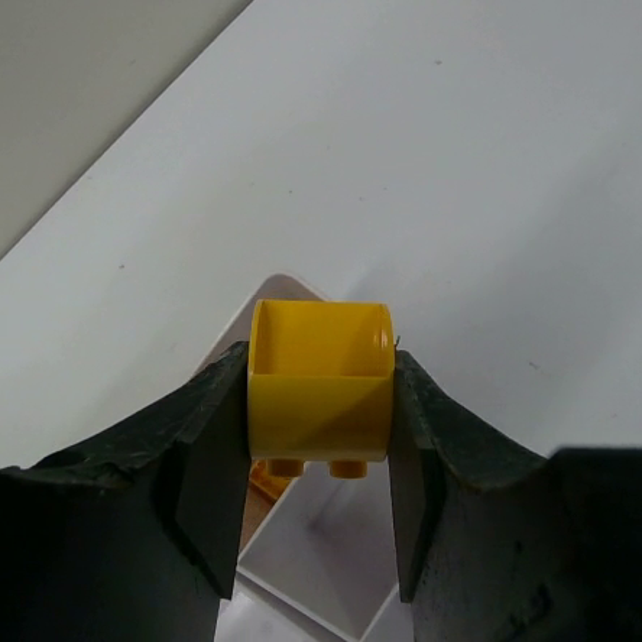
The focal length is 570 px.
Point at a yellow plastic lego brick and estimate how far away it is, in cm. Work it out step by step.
Position in the image: (323, 356)
Opposite edges: (318, 460), (323, 302)
Size in the image = √((323 − 318)² + (460 − 302)²) = 158 px
True size ≈ 3.7 cm
Depth = focal length × true size ÷ size in the image = 570 × 3.7 ÷ 158 = 13.3 cm
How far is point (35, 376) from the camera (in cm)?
35.8
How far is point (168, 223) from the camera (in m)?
0.37
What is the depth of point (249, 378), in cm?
12.5
